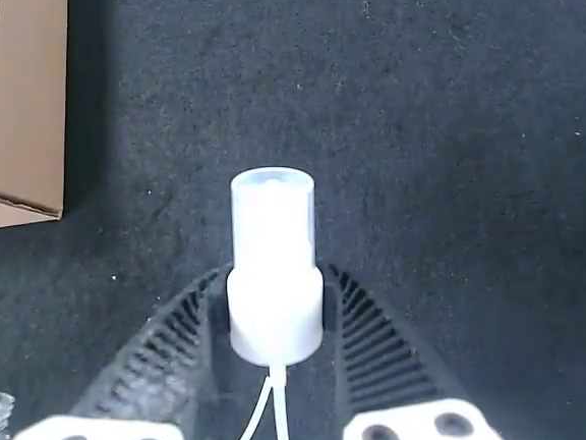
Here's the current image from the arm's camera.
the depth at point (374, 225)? Roughly 8.0 inches.
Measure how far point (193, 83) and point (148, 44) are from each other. Roughly 1.5 inches.
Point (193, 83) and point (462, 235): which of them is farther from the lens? Point (193, 83).
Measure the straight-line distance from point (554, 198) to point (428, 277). Roughly 2.4 inches.
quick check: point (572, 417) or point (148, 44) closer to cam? Point (572, 417).
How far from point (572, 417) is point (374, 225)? Roughly 4.2 inches.
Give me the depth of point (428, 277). Roughly 7.6 inches.
